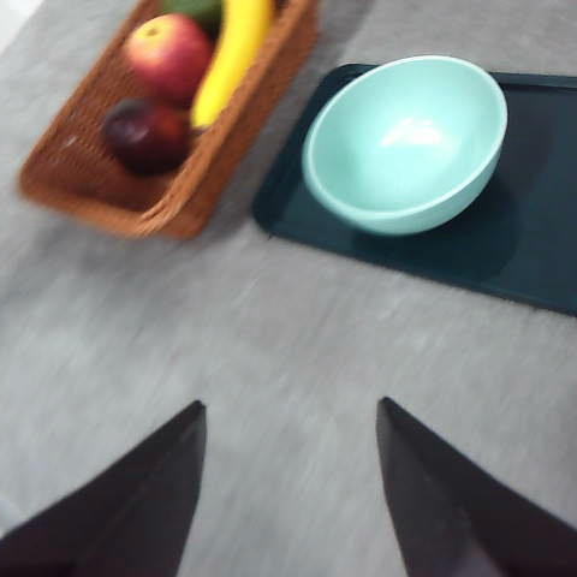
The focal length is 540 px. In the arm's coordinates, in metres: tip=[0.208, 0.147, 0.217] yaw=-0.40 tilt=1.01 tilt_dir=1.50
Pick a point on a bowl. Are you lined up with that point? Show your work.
Bowl: pixel (403, 149)
Going straight down, the gripper lands at: (459, 534)
Error right in the picture ≈ 0.004 m
Error up in the picture ≈ 0.243 m
Picture right, in the arm's axes = (cos(yaw), sin(yaw)) = (cos(-0.40), sin(-0.40)) = (0.921, -0.389)
Picture up, in the arm's axes = (-sin(yaw), cos(yaw)) = (0.389, 0.921)
Move = error right × picture right + error up × picture up = 0.004 × (0.921, -0.389) + 0.243 × (0.389, 0.921) = (0.098, 0.222) m
Target = tip + move = (0.208, 0.147) + (0.098, 0.222) = (0.306, 0.369) m
Distance to move = √(0.098² + 0.222²) = 0.243 m
Lined up (within 0.02 m)? 0.243 ≥ 0.02, so no
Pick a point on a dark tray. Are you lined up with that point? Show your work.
Dark tray: pixel (560, 235)
Going straight down, the gripper lands at: (459, 534)
Error right in the picture ≈ 0.083 m
Error up in the picture ≈ 0.155 m
Picture right, in the arm's axes = (cos(yaw), sin(yaw)) = (cos(-0.40), sin(-0.40)) = (0.921, -0.389)
Picture up, in the arm's axes = (-sin(yaw), cos(yaw)) = (0.389, 0.921)
Move = error right × picture right + error up × picture up = 0.083 × (0.921, -0.389) + 0.155 × (0.389, 0.921) = (0.137, 0.110) m
Target = tip + move = (0.208, 0.147) + (0.137, 0.110) = (0.345, 0.257) m
Distance to move = √(0.137² + 0.110²) = 0.176 m
Lined up (within 0.02 m)? 0.176 ≥ 0.02, so no
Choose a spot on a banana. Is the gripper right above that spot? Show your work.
Banana: pixel (248, 18)
Going straight down, the gripper lands at: (459, 534)
Error right in the picture ≈ -0.098 m
Error up in the picture ≈ 0.388 m
Picture right, in the arm's axes = (cos(yaw), sin(yaw)) = (cos(-0.40), sin(-0.40)) = (0.921, -0.389)
Picture up, in the arm's axes = (-sin(yaw), cos(yaw)) = (0.389, 0.921)
Move = error right × picture right + error up × picture up = -0.098 × (0.921, -0.389) + 0.388 × (0.389, 0.921) = (0.061, 0.395) m
Target = tip + move = (0.208, 0.147) + (0.061, 0.395) = (0.269, 0.542) m
Distance to move = √(0.061² + 0.395²) = 0.400 m
Lined up (within 0.02 m)? 0.400 ≥ 0.02, so no
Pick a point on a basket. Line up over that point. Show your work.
Basket: pixel (69, 174)
Going straight down, the gripper lands at: (459, 534)
Error right in the picture ≈ -0.288 m
Error up in the picture ≈ 0.305 m
Picture right, in the arm's axes = (cos(yaw), sin(yaw)) = (cos(-0.40), sin(-0.40)) = (0.921, -0.389)
Picture up, in the arm's axes = (-sin(yaw), cos(yaw)) = (0.389, 0.921)
Move = error right × picture right + error up × picture up = -0.288 × (0.921, -0.389) + 0.305 × (0.389, 0.921) = (-0.147, 0.393) m
Target = tip + move = (0.208, 0.147) + (-0.147, 0.393) = (0.061, 0.540) m
Distance to move = √((-0.147)² + 0.393²) = 0.420 m
Lined up before the move (within 0.02 m)? 0.420 ≥ 0.02, so no
